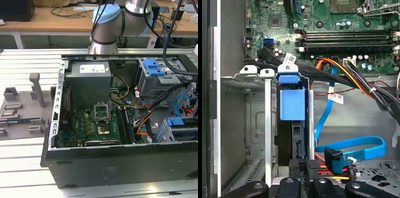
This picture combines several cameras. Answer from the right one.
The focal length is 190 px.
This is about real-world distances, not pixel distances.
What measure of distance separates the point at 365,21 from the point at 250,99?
22.5 cm

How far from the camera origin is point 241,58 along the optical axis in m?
0.28

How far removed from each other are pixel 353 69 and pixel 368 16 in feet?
0.35

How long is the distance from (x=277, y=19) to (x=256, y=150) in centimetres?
21.7

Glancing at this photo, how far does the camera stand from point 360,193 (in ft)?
0.35

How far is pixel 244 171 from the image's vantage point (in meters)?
0.26

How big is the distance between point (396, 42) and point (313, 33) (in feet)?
0.41

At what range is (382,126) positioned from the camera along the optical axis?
32.0 cm

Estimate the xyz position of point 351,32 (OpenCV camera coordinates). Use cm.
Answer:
(7.9, -10.4, 29.8)

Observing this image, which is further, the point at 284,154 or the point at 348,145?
the point at 348,145

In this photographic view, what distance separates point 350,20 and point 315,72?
0.13m

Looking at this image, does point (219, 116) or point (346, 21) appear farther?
point (346, 21)

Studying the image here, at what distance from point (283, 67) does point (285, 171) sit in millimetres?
90

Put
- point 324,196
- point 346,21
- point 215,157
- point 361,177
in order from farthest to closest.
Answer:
point 346,21 > point 361,177 > point 215,157 > point 324,196

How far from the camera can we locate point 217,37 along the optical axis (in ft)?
0.50

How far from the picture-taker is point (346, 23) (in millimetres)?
303

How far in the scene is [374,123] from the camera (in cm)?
32.0

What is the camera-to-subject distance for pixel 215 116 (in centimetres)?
15.0

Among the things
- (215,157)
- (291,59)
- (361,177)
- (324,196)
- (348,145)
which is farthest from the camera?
(361,177)

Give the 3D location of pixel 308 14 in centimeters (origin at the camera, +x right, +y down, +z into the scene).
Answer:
(1.2, -13.7, 30.3)

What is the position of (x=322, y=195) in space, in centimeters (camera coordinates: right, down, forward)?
(1.1, 4.9, 9.7)

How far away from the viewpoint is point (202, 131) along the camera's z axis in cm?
14.4
